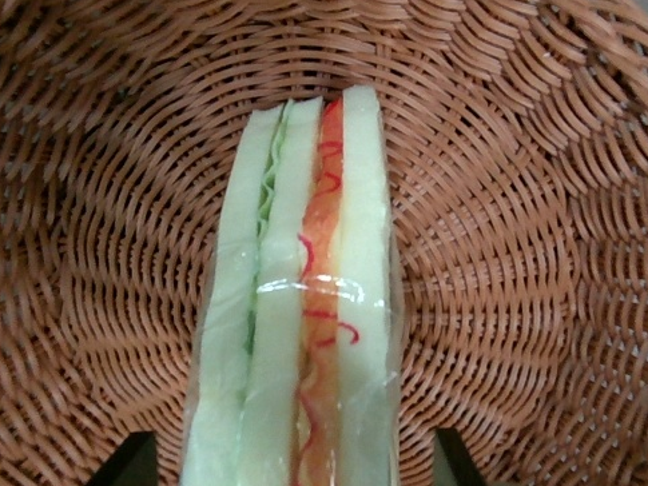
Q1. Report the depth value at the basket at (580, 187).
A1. The basket at (580, 187) sits about 0.191 meters away.

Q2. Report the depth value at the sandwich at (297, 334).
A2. The sandwich at (297, 334) sits about 0.137 meters away.

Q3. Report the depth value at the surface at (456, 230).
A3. The surface at (456, 230) sits about 0.211 meters away.

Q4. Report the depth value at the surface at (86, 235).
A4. The surface at (86, 235) sits about 0.222 meters away.

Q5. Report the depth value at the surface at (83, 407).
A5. The surface at (83, 407) sits about 0.236 meters away.

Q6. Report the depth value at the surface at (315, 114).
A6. The surface at (315, 114) sits about 0.177 meters away.

